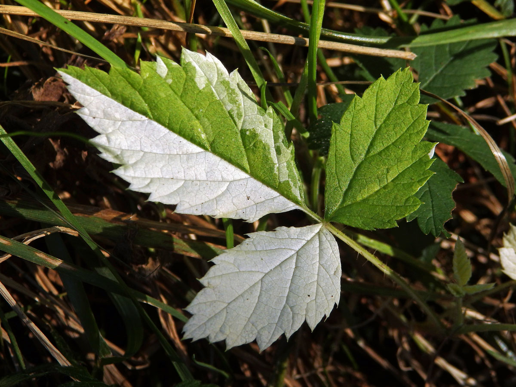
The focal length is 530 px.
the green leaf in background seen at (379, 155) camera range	13cm
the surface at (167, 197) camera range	12cm
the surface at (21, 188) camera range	15cm
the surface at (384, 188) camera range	13cm
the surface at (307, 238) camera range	13cm
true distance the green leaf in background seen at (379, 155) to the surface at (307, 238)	3cm
